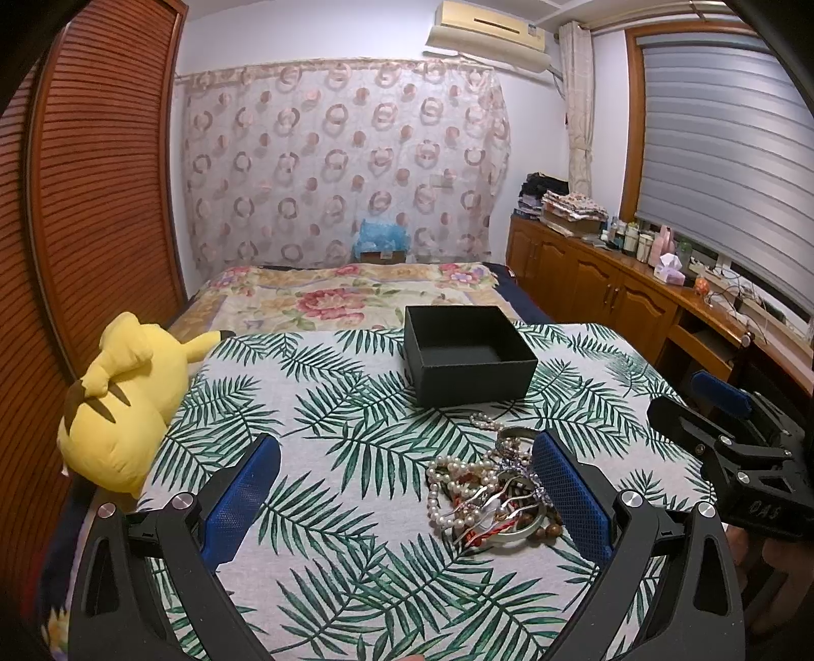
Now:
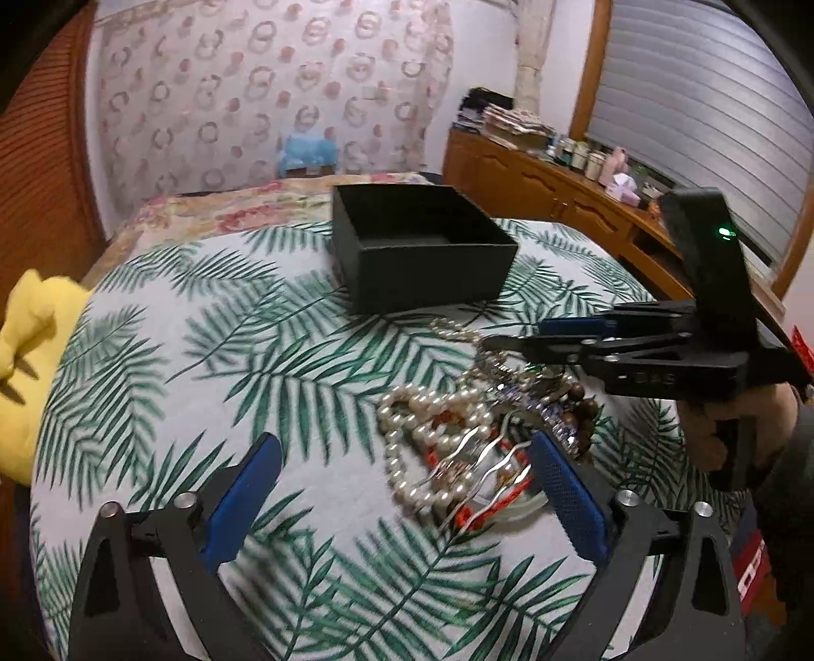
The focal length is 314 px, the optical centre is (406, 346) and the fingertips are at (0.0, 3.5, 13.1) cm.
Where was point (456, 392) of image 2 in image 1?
[477, 462]
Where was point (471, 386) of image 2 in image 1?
[490, 460]
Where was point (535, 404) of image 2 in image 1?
[529, 474]
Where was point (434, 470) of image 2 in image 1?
[456, 507]
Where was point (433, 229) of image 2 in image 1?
[481, 339]
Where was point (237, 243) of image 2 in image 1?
[331, 340]
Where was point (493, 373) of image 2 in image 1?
[505, 453]
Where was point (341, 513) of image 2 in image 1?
[395, 528]
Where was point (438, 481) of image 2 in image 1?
[458, 514]
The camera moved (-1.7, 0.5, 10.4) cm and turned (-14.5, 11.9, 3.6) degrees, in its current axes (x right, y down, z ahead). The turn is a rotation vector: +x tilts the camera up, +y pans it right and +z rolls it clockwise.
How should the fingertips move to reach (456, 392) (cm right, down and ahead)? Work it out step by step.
Same point in image 1: (477, 462)
Lens distortion: too large to triangulate
Depth by eye ≈ 16.1 cm
Right of the camera = (x − centre x) × depth ÷ focal length = (456 − 406) × 16.1 ÷ 314 = 2.6 cm
Down from the camera = (y − centre y) × depth ÷ focal length = (392 − 346) × 16.1 ÷ 314 = 2.4 cm
From the fingertips = (right, down, depth) − fingertips = (2.6, 2.4, 16.1) − (0.0, 3.5, 13.1) = (2.6, -1.1, 3.0) cm
Between the fingers? no
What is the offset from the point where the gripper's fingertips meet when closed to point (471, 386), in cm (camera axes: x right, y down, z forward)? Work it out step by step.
Same point in image 1: (490, 460)
Lens distortion: too large to triangulate
Depth by eye ≈ 18.6 cm
Right of the camera = (x − centre x) × depth ÷ focal length = (471 − 406) × 18.6 ÷ 314 = 3.9 cm
Down from the camera = (y − centre y) × depth ÷ focal length = (386 − 346) × 18.6 ÷ 314 = 2.4 cm
From the fingertips = (right, down, depth) − fingertips = (3.9, 2.4, 18.6) − (0.0, 3.5, 13.1) = (3.9, -1.1, 5.5) cm
Between the fingers? no
